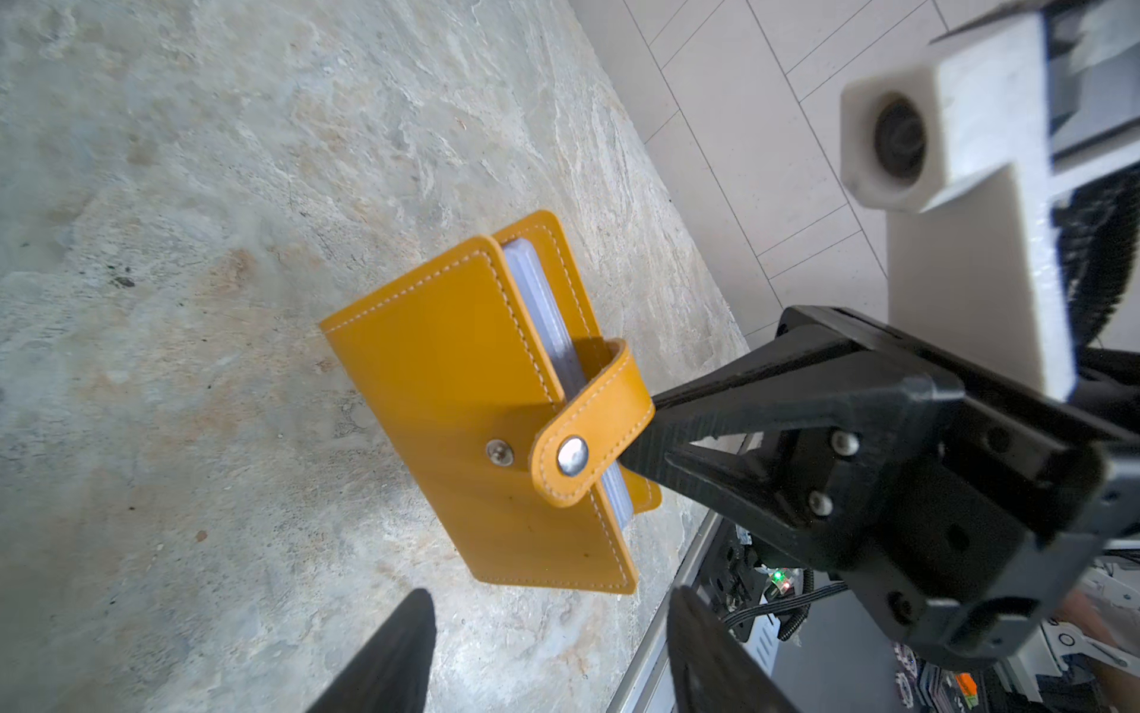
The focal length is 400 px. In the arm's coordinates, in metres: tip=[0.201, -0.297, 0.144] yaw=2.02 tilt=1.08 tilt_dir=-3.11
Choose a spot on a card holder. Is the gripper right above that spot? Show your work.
Card holder: pixel (437, 345)
Going straight down, the gripper lands at: (368, 605)
Gap right in the picture ≈ -0.034 m (measured parallel to the ground, though from here the point appears right of the landing spot)
Gap up in the picture ≈ 0.055 m
Picture right, in the arm's axes = (cos(yaw), sin(yaw)) = (cos(2.02), sin(2.02)) = (-0.434, 0.901)
Picture up, in the arm's axes = (-sin(yaw), cos(yaw)) = (-0.901, -0.434)
Move = gap right × picture right + gap up × picture up = -0.034 × (-0.434, 0.901) + 0.055 × (-0.901, -0.434) = (-0.035, -0.055) m
Goal = tip + move = (0.201, -0.297) + (-0.035, -0.055) = (0.166, -0.352) m
Distance to move = √((-0.035)² + (-0.055)²) = 0.065 m
Lined up (within 0.02 m)? 0.065 ≥ 0.02, so no
